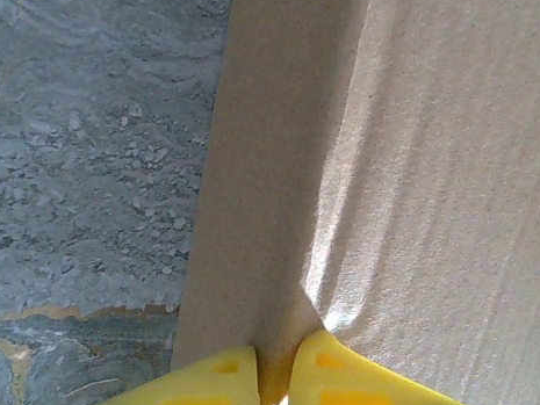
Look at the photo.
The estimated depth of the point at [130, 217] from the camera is 11.0 cm.
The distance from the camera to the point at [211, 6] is 10.6 cm.
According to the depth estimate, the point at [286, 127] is 9.7 cm from the camera.
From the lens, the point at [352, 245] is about 10.4 cm away.
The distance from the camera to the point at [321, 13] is 9.0 cm.
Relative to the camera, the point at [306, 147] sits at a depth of 9.2 cm.
